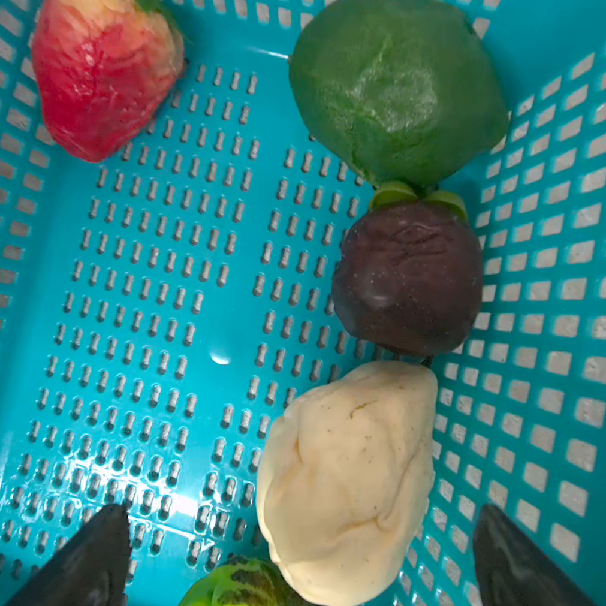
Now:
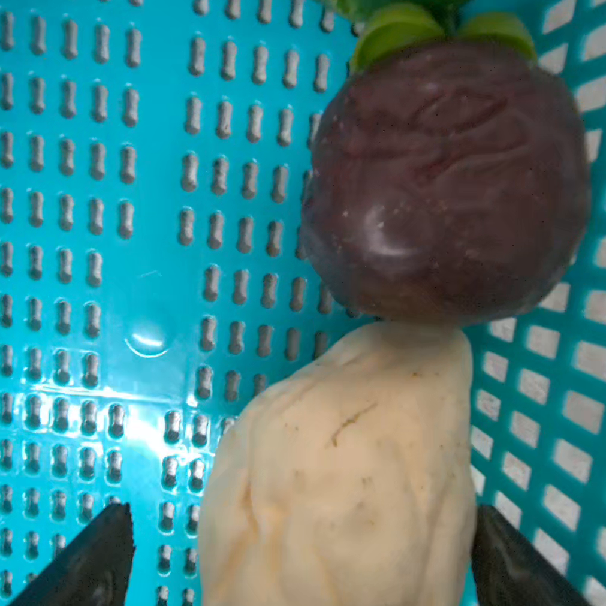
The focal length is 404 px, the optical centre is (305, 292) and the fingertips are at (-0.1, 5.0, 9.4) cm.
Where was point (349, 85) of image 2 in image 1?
[365, 216]
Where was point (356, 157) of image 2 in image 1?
[363, 249]
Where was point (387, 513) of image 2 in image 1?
[379, 457]
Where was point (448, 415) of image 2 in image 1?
[418, 413]
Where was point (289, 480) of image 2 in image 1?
[323, 434]
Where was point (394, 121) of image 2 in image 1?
[384, 236]
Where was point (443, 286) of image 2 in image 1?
[402, 318]
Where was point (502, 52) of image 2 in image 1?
[441, 210]
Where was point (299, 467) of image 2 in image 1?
[329, 427]
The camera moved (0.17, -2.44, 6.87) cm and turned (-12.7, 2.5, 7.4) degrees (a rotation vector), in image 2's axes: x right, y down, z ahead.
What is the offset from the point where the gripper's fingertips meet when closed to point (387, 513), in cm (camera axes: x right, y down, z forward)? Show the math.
Match in image 1: (379, 457)
Lens distortion: small
Corrected for the turn = (379, 457) rotated by (12.7, -2.5, -7.4) degrees = (371, 350)
Shift in y = 350 − 513 = -163 px
Pixels from centre = 350 − 292 = 58 px
Depth = (focal length × move down − pixels from centre × move ahead) ÷ shift = (404 × (-2.44) − 58 × 6.87) ÷ (-163) = (-985.76 − 398.46) ÷ (-163) = -1384.22 ÷ (-163) = 8.5 cm
Right of the camera ≈ 1.7 cm
Down from the camera ≈ 4.3 cm
From the fingertips = (right, down, depth) − fingertips = (1.7, 4.3, 8.5) − (-0.1, 5.0, 9.4) = (1.8, -0.7, -0.9) cm
If I closed now, would that point be between the fingertips? maybe
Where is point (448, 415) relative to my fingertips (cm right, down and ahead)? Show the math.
Match in image 1: (418, 413)
Lens distortion: small
Corrected for the turn = (418, 413) rotated by (12.7, -2.5, -7.4) degrees = (404, 306)
Shift in y = 306 − 415 = -109 px
Pixels from centre = 306 − 292 = 14 px
Depth = (focal length × move down − pixels from centre × move ahead) ÷ shift = (404 × (-2.44) − 14 × 6.87) ÷ (-109) = (-985.76 − 96.18) ÷ (-109) = -1081.94 ÷ (-109) = 9.9 cm
Right of the camera ≈ 3.5 cm
Down from the camera ≈ 2.8 cm
From the fingertips = (right, down, depth) − fingertips = (3.5, 2.8, 9.9) − (-0.1, 5.0, 9.4) = (3.6, -2.2, 0.5) cm
If I closed now, would that point be between the fingertips? maybe
